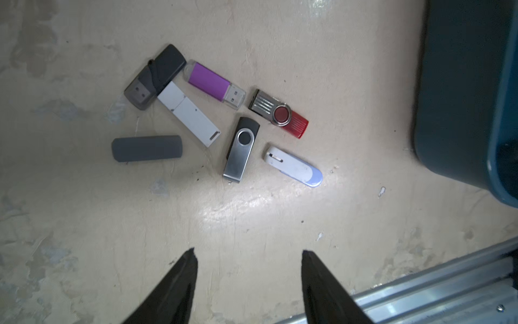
The gap from the gripper tips to the metal rail at (420, 286) is around 26.4 cm.
